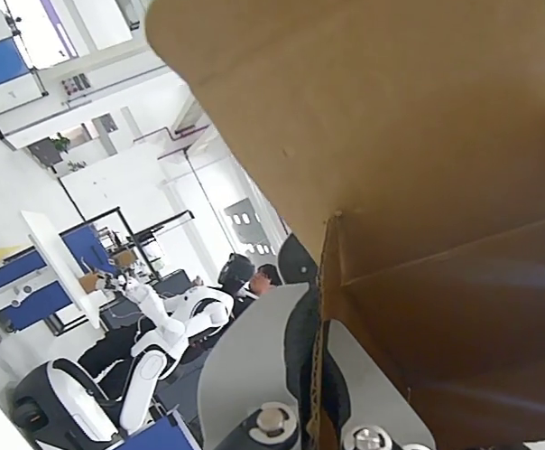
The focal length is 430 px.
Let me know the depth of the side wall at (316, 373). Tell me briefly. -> The side wall at (316, 373) has a depth from the camera of 10.7 centimeters.
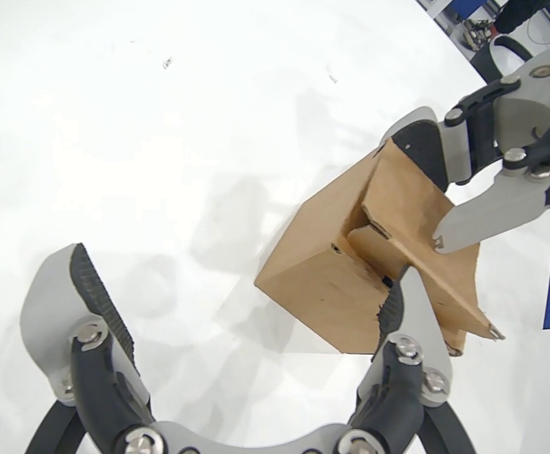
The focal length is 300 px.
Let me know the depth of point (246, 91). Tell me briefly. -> Point (246, 91) has a depth from the camera of 24.3 centimeters.
